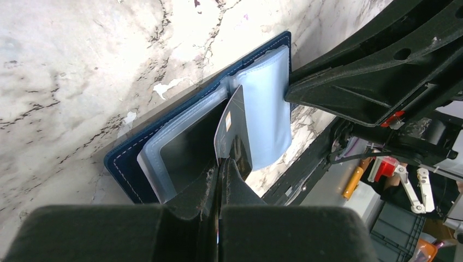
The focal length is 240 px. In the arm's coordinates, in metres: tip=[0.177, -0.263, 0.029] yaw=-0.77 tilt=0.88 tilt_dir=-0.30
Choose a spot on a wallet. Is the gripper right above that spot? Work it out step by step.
Wallet: pixel (161, 158)
Where the gripper would land: (201, 151)
Offset right in the image ≈ -0.036 m
Offset up in the image ≈ 0.020 m (measured in the arm's xy plane; from this camera angle, the point appears below the landing spot)
Image right, in the arm's axes = (cos(yaw), sin(yaw)) = (cos(-0.77), sin(-0.77)) = (0.718, -0.696)
Image up, in the arm's axes = (-sin(yaw), cos(yaw)) = (0.696, 0.718)
Move = offset right × image right + offset up × image up = -0.036 × (0.718, -0.696) + 0.020 × (0.696, 0.718) = (-0.012, 0.039) m
Target = tip + move = (0.177, -0.263) + (-0.012, 0.039) = (0.165, -0.224) m
Length of the move = √((-0.012)² + 0.039²) = 0.041 m
Lined up (within 0.02 m)? 0.041 ≥ 0.02, so no
